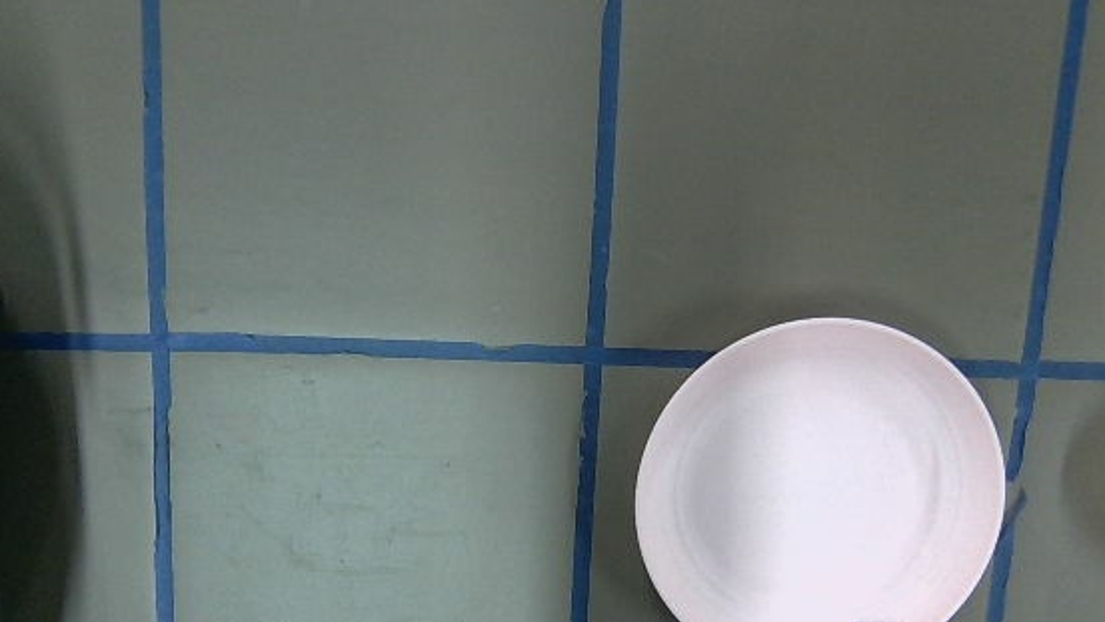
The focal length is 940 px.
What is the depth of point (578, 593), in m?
0.53
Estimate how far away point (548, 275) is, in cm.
50.2
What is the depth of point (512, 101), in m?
0.49
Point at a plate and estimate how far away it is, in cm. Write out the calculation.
Location: (822, 479)
Opposite edges: (648, 567), (992, 421)
Size in the image = √((992 - 648)² + (567 - 421)²) = 374 px
True size ≈ 19.5 cm
Distance from the camera = focal length · true size / size in the image = 940 · 19.5 / 374 = 49.0 cm
